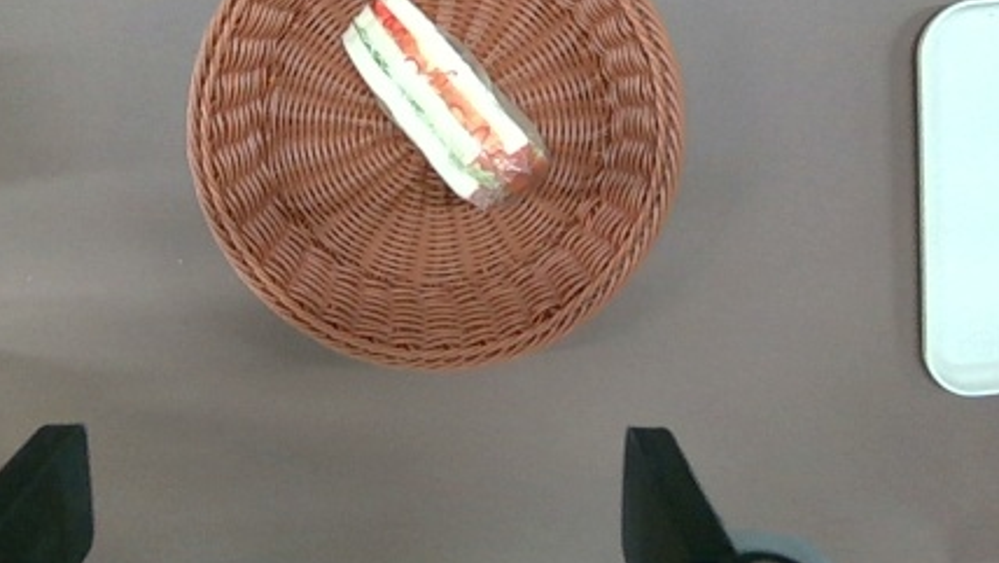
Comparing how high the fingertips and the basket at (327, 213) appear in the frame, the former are lower.
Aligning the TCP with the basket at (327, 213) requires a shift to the left.
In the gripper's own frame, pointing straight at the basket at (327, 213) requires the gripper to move down.
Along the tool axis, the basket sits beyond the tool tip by 421 mm.
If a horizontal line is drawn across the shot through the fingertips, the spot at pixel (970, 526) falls below it.
